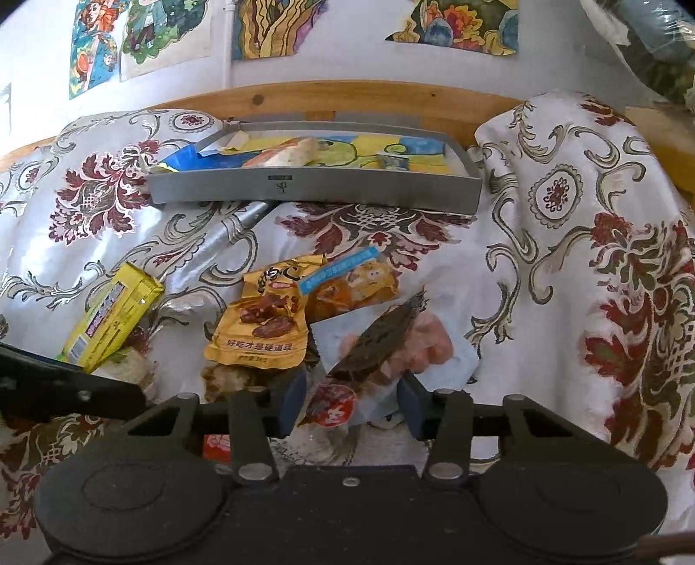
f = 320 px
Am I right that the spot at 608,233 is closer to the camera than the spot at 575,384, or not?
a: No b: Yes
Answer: a: No
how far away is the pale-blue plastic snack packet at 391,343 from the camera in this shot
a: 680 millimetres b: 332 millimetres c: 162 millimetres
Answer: c: 162 millimetres
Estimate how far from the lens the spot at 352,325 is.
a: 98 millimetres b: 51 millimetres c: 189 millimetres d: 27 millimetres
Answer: c: 189 millimetres
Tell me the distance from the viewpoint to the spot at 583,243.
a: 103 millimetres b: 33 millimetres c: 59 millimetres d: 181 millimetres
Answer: d: 181 millimetres
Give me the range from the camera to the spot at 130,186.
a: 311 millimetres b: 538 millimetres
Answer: a: 311 millimetres
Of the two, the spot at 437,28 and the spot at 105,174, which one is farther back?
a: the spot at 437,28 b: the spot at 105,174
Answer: a: the spot at 437,28
